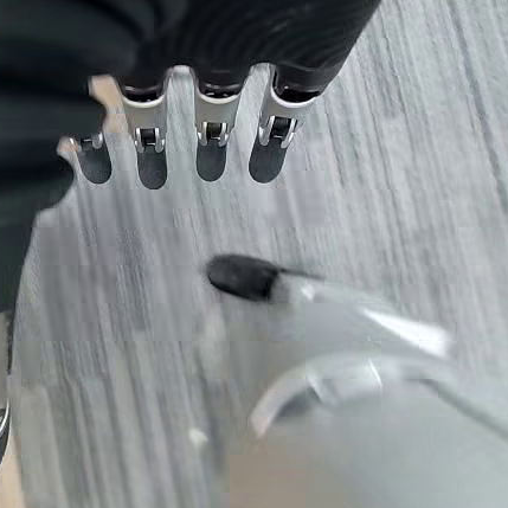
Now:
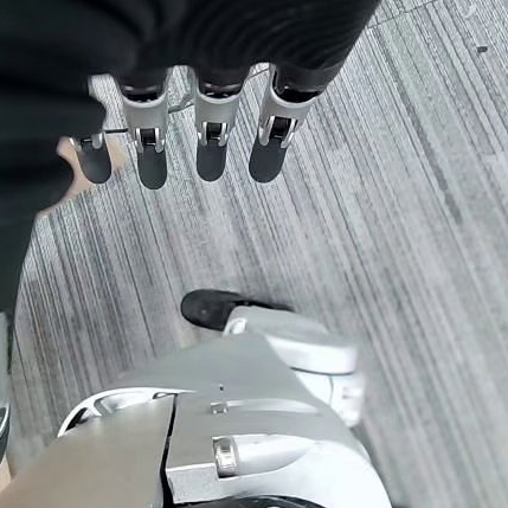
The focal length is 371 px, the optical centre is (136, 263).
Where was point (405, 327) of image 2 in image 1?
[437, 312]
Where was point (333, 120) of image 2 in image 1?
[395, 89]
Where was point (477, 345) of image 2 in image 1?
[505, 336]
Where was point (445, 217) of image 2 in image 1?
[495, 205]
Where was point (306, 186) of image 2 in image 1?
[356, 157]
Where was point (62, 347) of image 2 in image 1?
[75, 300]
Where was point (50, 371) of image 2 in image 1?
[60, 323]
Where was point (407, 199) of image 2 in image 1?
[460, 182]
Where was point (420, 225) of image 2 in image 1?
[469, 210]
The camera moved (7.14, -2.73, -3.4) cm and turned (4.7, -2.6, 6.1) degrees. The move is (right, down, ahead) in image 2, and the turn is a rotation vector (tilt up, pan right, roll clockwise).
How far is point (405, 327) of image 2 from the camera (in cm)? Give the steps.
Same point in image 1: (437, 312)
Lens distortion: small
Without the rotation = (437, 312) rotated by (-4.7, 2.6, -6.1) degrees = (475, 311)
Disparity in x = 475 − 405 = 70 px
Pixels from centre = 475 − 136 = 339 px
Depth = (focal length × move right − pixels from centre × move ahead) / disparity = (371 × 7.14 − 339 × (-3.4)) / 70 = (2648.94 − (-1152.6)) / 70 = 3801.54 / 70 = 54.3 cm
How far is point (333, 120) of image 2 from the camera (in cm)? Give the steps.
Same point in image 1: (395, 89)
Lens distortion: small
Without the rotation = (395, 89) rotated by (-4.7, 2.6, -6.1) degrees = (392, 93)
Disparity in x = 392 − 333 = 59 px
Pixels from centre = 392 − 136 = 256 px
Depth = (focal length × move right − pixels from centre × move ahead) / disparity = (371 × 7.14 − 256 × (-3.4)) / 59 = (2648.94 − (-870.4)) / 59 = 3519.34 / 59 = 59.6 cm
